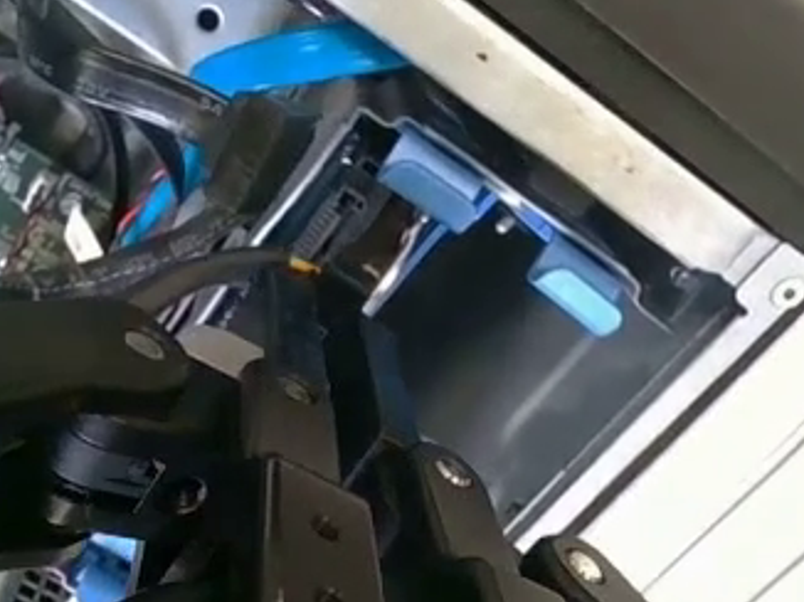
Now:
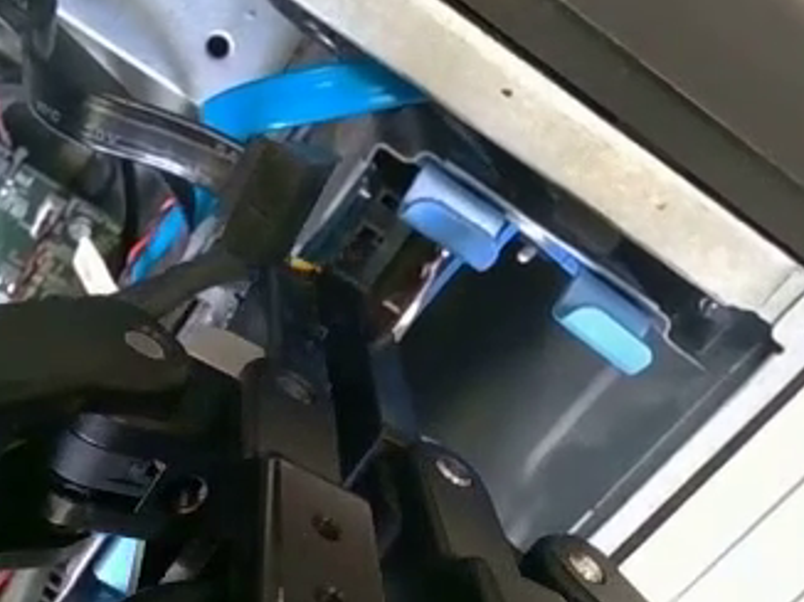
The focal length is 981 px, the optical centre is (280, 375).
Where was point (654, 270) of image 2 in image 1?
[625, 234]
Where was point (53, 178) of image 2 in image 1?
[45, 154]
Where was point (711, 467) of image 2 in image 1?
[679, 429]
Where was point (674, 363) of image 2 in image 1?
[644, 328]
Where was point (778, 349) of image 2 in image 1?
[741, 311]
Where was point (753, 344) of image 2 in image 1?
[719, 308]
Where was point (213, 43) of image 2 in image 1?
[203, 16]
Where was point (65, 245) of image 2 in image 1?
[56, 221]
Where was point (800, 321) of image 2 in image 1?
[762, 284]
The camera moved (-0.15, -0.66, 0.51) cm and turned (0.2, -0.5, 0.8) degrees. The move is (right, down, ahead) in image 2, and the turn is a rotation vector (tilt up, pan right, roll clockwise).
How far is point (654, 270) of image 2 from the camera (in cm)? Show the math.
Match in image 1: (625, 234)
Lens distortion: small
Corrected for the turn = (625, 234) rotated by (-0.2, 0.5, -0.8) degrees = (632, 232)
Parallax in y = 232 - 270 = -38 px
Pixels from centre = 232 - 375 = -143 px
Depth = (focal length * move down - pixels from centre * move ahead) / parallax = (981 * (-0.66) - (-143) * 0.51) / (-38) = (-647.46 - (-72.93)) / (-38) = -574.53 / (-38) = 15.1 cm
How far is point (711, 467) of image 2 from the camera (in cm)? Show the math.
Match in image 1: (679, 429)
Lens distortion: small
Corrected for the turn = (679, 429) rotated by (-0.2, 0.5, -0.8) degrees = (690, 427)
Parallax in y = 427 - 467 = -40 px
Pixels from centre = 427 - 375 = 52 px
Depth = (focal length * move down - pixels from centre * move ahead) / parallax = (981 * (-0.66) - 52 * 0.51) / (-40) = (-647.46 - 26.52) / (-40) = -673.98 / (-40) = 16.8 cm
